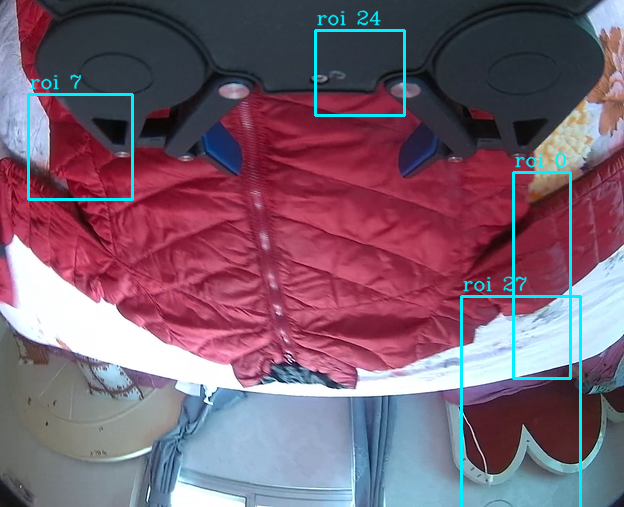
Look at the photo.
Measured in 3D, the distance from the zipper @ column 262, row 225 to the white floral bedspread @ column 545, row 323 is 0.423 m.
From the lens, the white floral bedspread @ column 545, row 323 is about 0.331 m away.
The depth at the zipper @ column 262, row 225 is 0.233 m.
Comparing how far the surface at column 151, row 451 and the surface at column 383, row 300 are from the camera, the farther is the surface at column 151, row 451.
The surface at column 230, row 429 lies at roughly 1.110 m from the camera.
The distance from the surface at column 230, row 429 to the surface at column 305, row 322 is 1.179 m.
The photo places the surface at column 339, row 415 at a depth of 1.172 m.
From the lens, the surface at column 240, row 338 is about 0.335 m away.
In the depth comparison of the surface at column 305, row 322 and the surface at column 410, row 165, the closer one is the surface at column 410, row 165.
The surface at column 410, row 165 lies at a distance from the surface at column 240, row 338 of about 0.292 m.
